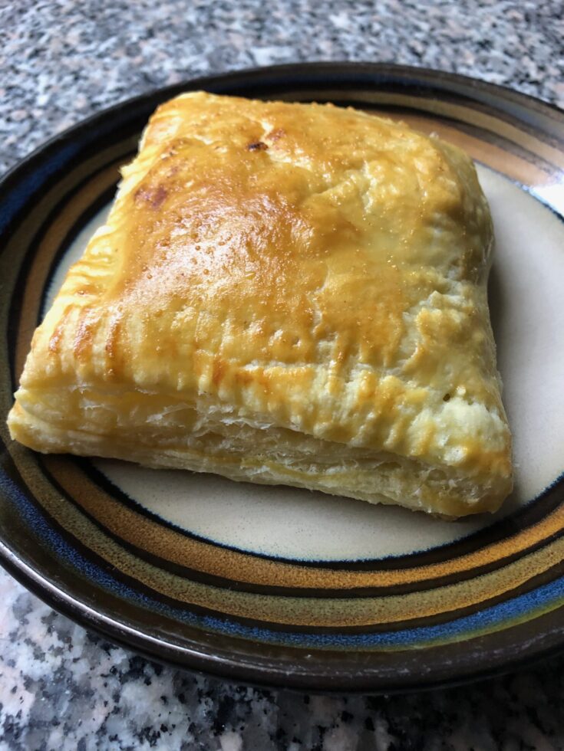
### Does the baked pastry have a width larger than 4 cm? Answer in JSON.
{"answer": true}

